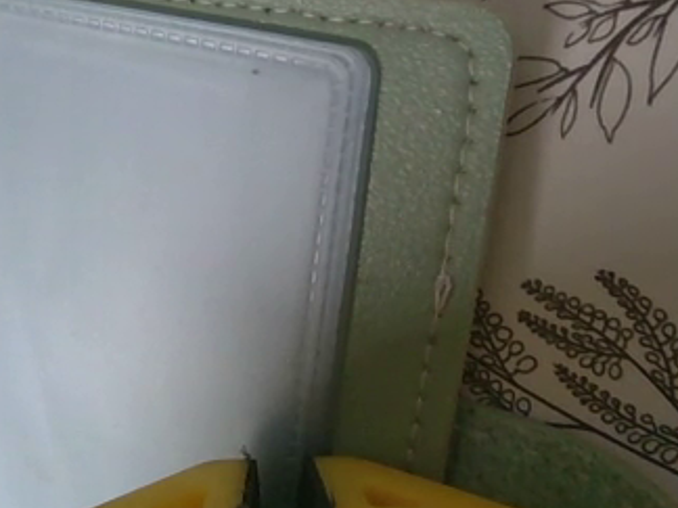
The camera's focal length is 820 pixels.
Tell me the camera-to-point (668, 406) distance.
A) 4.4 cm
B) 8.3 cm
B

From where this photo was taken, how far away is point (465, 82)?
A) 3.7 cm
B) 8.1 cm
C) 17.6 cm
B

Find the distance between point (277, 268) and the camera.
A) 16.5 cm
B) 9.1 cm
B

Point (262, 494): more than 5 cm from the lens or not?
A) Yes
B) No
A

